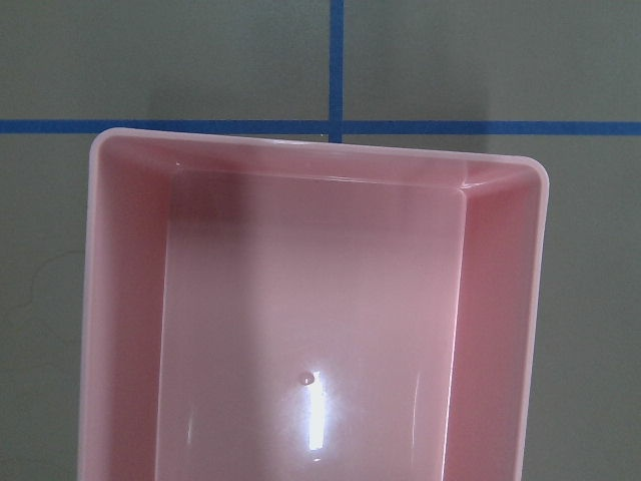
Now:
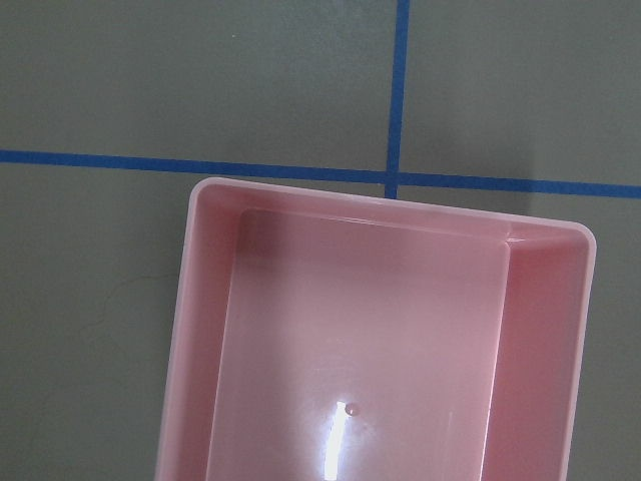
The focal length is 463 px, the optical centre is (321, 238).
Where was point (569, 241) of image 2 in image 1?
[521, 179]
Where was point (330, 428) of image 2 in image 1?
[284, 400]
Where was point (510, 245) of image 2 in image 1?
[465, 192]
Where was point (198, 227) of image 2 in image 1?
[106, 188]
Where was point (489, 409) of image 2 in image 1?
[452, 369]
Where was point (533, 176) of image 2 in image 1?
[488, 117]
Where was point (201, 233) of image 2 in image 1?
[112, 195]
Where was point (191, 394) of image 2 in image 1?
[121, 374]
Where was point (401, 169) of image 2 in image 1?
[345, 117]
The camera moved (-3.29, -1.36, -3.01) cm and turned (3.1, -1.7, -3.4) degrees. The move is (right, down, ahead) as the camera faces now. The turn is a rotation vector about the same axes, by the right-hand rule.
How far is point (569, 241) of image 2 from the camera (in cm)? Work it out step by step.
Same point in image 1: (521, 179)
Lens distortion: small
Corrected for the turn = (521, 179) rotated by (-3.1, 1.7, 3.4) degrees = (539, 216)
Parallax in x = 539 - 569 = -30 px
Pixels from centre = 539 - 321 = 218 px
Depth = (focal length * move right - pixels from centre * move ahead) / parallax = (463 * (-3.29) - 218 * (-3.01)) / (-30) = (-1523.27 - (-656.18)) / (-30) = -867.09 / (-30) = 28.9 cm
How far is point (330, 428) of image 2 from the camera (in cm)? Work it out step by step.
Same point in image 1: (284, 400)
Lens distortion: small
Corrected for the turn = (284, 400) rotated by (-3.1, 1.7, 3.4) degrees = (287, 426)
Parallax in x = 287 - 330 = -43 px
Pixels from centre = 287 - 321 = -34 px
Depth = (focal length * move right - pixels from centre * move ahead) / parallax = (463 * (-3.29) - (-34) * (-3.01)) / (-43) = (-1523.27 - 102.34) / (-43) = -1625.61 / (-43) = 37.8 cm
